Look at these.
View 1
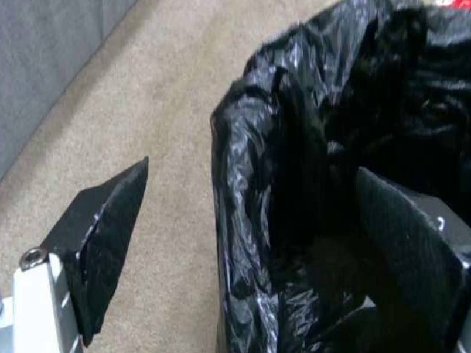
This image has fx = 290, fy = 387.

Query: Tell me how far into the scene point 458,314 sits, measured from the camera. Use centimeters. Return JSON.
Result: {"answer_cm": 7.6}
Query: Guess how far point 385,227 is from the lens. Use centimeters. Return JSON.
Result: {"answer_cm": 10.5}
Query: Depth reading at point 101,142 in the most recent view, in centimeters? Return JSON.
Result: {"answer_cm": 44.3}
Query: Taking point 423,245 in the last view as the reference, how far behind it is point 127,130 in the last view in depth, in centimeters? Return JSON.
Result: {"answer_cm": 37.2}
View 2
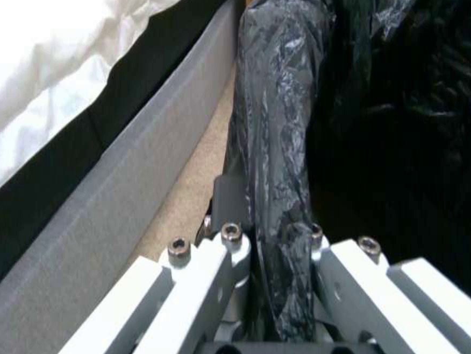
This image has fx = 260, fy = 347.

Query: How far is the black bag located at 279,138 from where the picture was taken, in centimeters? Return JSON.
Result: {"answer_cm": 10.1}
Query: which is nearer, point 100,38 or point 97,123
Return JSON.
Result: {"answer": "point 100,38"}
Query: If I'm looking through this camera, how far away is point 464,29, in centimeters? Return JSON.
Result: {"answer_cm": 15.4}
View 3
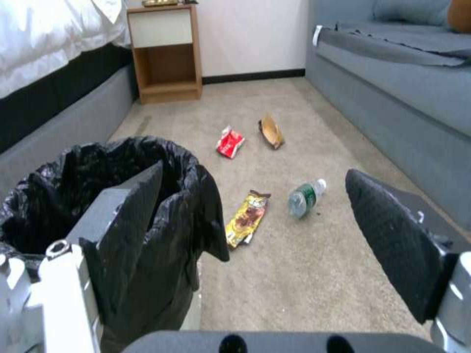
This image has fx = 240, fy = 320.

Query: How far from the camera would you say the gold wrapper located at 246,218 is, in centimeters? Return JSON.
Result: {"answer_cm": 70.1}
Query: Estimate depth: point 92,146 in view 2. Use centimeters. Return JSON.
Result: {"answer_cm": 46.6}
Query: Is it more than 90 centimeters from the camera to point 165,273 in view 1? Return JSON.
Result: {"answer": false}
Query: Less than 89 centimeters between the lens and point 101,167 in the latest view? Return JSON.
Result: {"answer": true}
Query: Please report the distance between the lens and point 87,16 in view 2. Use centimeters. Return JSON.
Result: {"answer_cm": 32.4}
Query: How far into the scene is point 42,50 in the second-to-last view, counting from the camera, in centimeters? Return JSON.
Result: {"answer_cm": 27.8}
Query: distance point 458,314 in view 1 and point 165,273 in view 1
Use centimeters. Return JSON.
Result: {"answer_cm": 34.2}
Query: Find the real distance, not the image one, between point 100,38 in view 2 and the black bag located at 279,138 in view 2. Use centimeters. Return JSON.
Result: {"answer_cm": 35.0}
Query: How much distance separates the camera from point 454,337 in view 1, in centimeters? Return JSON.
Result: {"answer_cm": 7.8}
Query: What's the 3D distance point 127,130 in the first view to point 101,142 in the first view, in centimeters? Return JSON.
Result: {"answer_cm": 4.2}
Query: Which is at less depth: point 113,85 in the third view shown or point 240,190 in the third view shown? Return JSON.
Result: {"answer": "point 240,190 in the third view shown"}
